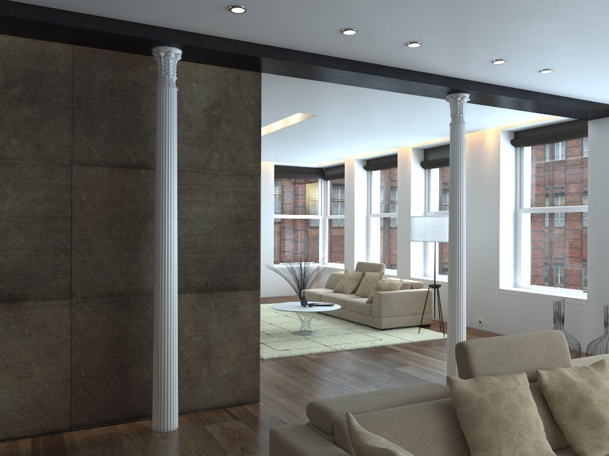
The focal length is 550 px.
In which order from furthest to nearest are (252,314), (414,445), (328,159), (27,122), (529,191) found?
(328,159) → (529,191) → (252,314) → (27,122) → (414,445)

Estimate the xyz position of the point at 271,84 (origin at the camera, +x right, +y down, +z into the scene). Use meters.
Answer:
(-0.33, -1.46, 5.58)

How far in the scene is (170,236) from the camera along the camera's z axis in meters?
4.17

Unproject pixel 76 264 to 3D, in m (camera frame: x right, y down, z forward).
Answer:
(-1.72, 0.27, 4.14)

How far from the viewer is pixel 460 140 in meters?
5.54

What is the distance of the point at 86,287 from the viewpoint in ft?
13.7

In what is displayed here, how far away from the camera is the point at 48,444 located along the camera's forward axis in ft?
12.7

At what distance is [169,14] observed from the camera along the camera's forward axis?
3.78 meters

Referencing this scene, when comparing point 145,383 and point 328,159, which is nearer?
point 145,383

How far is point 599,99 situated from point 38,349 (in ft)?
20.1

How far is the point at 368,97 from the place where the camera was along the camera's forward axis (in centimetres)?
611

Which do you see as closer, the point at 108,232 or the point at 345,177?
the point at 108,232

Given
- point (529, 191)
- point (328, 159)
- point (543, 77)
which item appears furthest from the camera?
point (328, 159)

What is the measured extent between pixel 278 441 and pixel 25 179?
8.99ft

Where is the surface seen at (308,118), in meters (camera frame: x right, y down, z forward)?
(0.06, -1.45, 7.33)

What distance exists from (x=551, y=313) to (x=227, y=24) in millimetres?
5698

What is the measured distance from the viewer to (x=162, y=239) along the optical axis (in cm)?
415

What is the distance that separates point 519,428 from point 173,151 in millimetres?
2984

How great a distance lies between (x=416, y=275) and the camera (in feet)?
32.7

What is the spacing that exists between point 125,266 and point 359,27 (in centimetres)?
253

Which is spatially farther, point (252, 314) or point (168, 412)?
point (252, 314)

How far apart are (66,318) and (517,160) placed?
21.8 feet

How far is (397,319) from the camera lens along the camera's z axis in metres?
8.34
